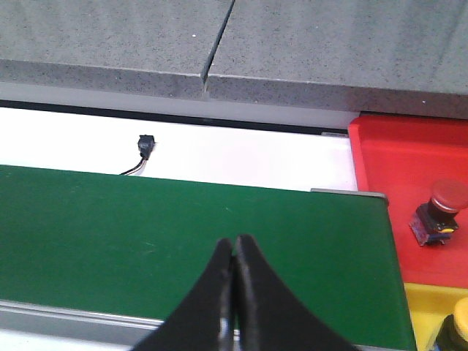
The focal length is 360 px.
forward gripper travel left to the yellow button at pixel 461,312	15 cm.
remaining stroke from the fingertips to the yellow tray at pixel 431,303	19 cm.
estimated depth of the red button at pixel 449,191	37 cm.
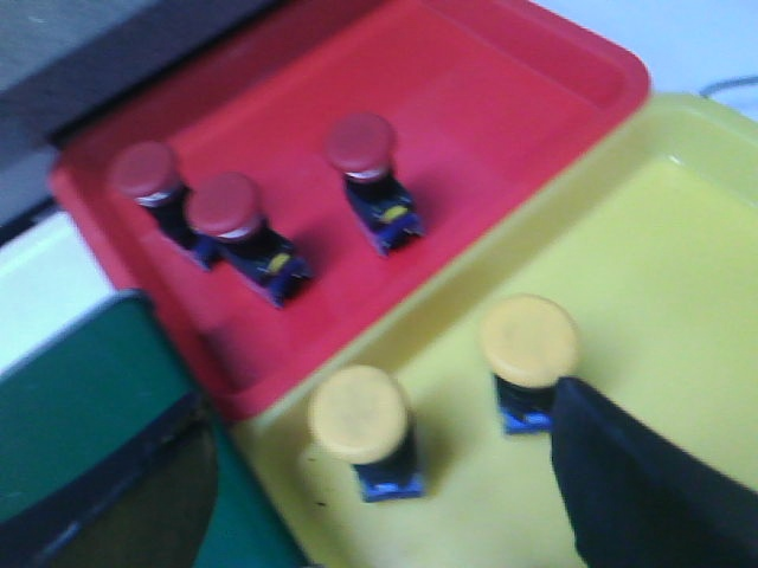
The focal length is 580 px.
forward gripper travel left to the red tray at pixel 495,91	32 cm.
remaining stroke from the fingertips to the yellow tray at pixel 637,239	21 cm.
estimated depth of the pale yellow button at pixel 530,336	22 cm.
